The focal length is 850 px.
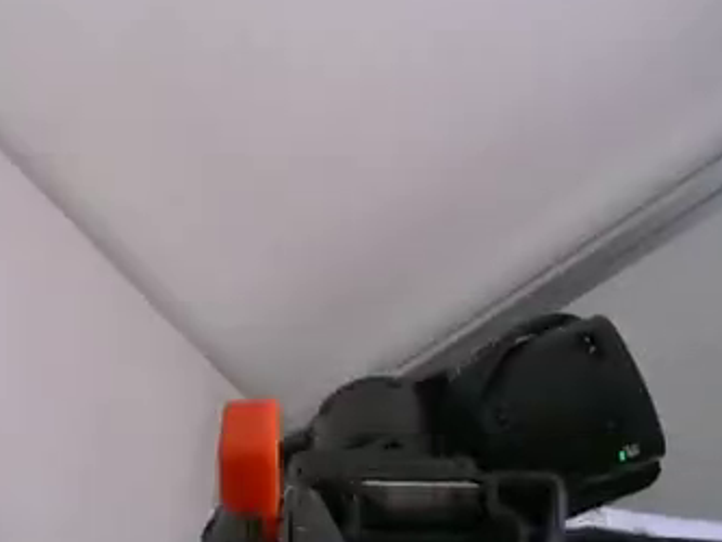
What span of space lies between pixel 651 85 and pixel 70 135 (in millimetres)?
640

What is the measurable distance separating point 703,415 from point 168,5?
0.795 meters

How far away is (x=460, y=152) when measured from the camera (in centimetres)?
95.5

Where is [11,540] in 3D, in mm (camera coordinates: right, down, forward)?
(-261, 202, 615)

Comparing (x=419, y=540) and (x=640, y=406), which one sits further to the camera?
(x=640, y=406)

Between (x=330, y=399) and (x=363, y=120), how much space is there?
24.67 inches

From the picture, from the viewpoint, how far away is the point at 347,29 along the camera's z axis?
893mm

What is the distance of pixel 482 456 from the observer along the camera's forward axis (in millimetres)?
311

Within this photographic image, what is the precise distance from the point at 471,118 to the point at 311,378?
37.7 cm

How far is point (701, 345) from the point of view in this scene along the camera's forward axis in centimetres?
104.0

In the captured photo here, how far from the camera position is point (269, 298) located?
1023 mm

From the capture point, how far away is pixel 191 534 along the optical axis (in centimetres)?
81.7

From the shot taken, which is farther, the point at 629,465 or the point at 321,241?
the point at 321,241

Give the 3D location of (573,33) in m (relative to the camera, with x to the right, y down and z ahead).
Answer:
(0.220, -0.249, 0.903)

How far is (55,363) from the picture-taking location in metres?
0.789

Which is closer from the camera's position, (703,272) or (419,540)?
(419,540)

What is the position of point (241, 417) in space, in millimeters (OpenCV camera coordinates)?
(-13, 16, 91)

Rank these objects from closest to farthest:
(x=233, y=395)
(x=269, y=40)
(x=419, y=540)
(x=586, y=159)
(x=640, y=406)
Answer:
(x=419, y=540), (x=640, y=406), (x=269, y=40), (x=586, y=159), (x=233, y=395)

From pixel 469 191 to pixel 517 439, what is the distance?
0.684 m

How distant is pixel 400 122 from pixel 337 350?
295 millimetres

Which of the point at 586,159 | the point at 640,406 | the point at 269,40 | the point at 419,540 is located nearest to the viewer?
the point at 419,540

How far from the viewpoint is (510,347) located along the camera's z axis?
0.327 m

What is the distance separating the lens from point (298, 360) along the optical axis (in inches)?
41.71
